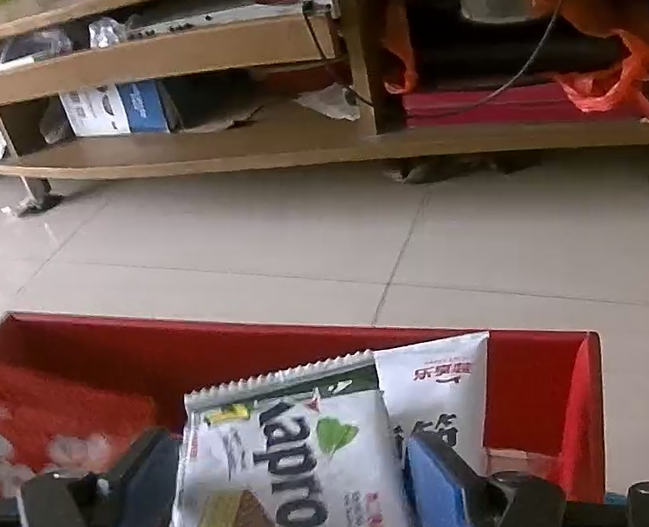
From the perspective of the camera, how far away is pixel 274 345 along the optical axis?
26.2 cm

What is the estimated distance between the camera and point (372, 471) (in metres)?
0.132

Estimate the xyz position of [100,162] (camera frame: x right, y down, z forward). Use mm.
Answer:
(-363, -167, 1013)

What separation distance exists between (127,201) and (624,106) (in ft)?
2.712

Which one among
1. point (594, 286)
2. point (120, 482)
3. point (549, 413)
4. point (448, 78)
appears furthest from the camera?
point (448, 78)

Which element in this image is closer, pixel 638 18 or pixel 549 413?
pixel 549 413

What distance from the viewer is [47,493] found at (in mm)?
86

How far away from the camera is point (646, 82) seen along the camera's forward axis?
28.09 inches

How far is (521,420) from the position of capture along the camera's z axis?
0.803ft

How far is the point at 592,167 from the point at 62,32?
0.828m

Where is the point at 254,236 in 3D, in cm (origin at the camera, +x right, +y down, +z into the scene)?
(-10.1, -4.0, 94.8)

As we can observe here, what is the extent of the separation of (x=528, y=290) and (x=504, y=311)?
1.79 inches

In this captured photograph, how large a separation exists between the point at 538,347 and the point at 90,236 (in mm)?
962

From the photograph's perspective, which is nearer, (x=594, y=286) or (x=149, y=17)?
(x=594, y=286)

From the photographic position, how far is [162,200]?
1.095m

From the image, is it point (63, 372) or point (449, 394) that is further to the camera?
point (63, 372)

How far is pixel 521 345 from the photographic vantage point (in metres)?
0.233

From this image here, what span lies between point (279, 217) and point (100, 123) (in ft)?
1.246

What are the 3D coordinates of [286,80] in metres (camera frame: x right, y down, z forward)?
(-0.058, -0.293, 1.017)

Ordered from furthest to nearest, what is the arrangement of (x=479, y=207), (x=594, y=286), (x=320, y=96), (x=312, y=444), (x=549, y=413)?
(x=320, y=96) → (x=479, y=207) → (x=594, y=286) → (x=549, y=413) → (x=312, y=444)

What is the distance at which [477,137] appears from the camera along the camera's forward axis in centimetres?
78.9

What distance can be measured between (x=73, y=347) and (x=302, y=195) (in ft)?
2.388

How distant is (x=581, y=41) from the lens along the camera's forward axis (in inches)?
28.31
